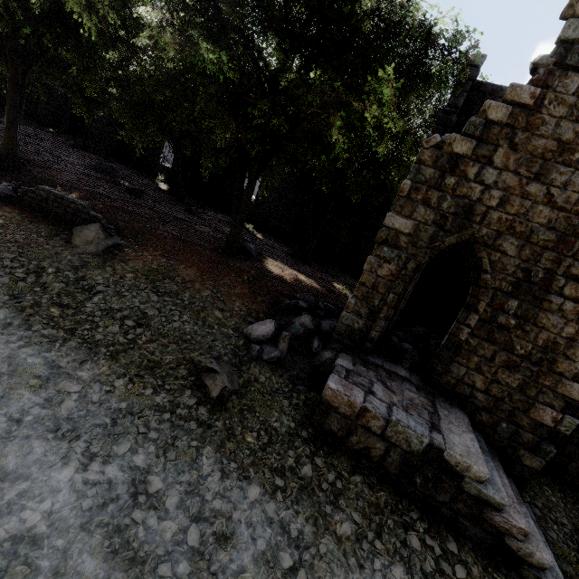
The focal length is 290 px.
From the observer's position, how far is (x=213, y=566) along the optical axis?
13.6ft

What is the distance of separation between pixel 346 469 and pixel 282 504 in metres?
1.62

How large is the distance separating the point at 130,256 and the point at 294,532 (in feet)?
29.1

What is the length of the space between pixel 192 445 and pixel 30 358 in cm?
369

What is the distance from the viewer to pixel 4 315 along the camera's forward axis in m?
6.36

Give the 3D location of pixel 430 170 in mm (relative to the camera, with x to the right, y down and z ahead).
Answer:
(3432, -2902, 7062)

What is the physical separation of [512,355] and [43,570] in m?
9.43

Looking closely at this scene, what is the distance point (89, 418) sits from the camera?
206 inches

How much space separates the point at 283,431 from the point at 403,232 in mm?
5657

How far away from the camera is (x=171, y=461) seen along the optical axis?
16.8 feet

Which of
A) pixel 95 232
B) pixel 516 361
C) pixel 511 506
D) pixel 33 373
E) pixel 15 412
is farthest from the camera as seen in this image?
pixel 95 232

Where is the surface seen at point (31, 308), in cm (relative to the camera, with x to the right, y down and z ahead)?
(-600, 45, 672)

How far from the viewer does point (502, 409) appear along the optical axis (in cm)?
739

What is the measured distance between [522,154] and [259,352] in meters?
7.76

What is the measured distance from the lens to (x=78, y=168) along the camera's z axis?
15594 millimetres

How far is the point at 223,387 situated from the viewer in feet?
20.9

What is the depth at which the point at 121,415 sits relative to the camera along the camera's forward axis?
17.9ft

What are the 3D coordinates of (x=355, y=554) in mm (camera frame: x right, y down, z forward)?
(1123, 4531, 4957)

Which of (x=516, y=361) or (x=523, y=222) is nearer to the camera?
(x=523, y=222)

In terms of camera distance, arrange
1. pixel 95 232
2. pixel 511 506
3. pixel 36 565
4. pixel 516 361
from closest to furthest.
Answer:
pixel 36 565, pixel 511 506, pixel 516 361, pixel 95 232

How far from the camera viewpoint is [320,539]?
4.96 metres

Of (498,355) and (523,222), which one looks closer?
(523,222)

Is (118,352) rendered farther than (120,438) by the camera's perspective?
Yes
